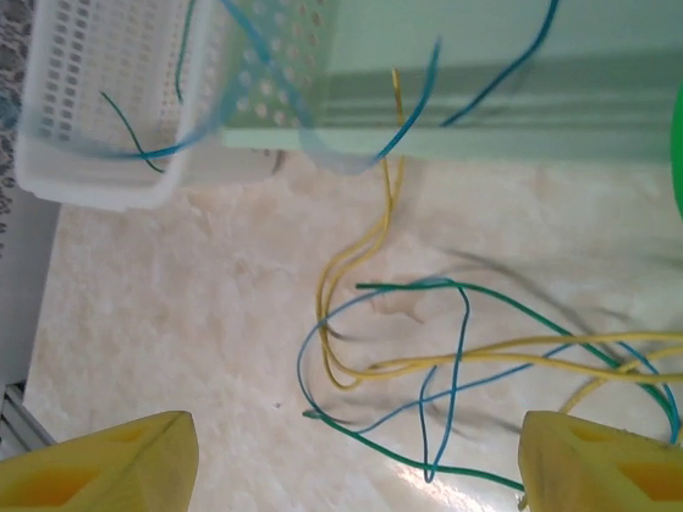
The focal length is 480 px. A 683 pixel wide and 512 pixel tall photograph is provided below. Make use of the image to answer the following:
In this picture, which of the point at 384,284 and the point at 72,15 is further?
the point at 72,15

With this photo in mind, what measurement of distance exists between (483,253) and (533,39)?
118 mm

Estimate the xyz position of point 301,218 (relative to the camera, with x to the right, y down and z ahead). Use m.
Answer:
(-0.029, -0.027, 0.350)

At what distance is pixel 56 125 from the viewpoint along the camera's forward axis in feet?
1.443

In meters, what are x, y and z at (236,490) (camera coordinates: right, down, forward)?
(-0.079, 0.178, 0.366)

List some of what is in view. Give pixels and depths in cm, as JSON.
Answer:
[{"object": "mint basket", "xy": [478, 40], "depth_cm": 27.2}, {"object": "beige table", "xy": [186, 323], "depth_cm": 42.4}]

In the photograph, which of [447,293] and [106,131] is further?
[106,131]

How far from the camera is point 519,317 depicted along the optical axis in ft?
0.807

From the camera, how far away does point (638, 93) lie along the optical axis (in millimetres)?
218

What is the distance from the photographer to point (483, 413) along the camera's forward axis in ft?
0.831

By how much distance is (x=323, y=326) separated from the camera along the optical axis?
32.4 cm

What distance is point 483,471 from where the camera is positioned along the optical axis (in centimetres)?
25.0

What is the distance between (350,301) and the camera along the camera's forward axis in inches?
12.42

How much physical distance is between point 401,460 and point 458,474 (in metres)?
0.036

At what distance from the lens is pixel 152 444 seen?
0.257 ft

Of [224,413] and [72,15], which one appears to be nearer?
[224,413]

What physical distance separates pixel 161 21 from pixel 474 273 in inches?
16.20

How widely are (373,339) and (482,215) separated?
0.101 meters
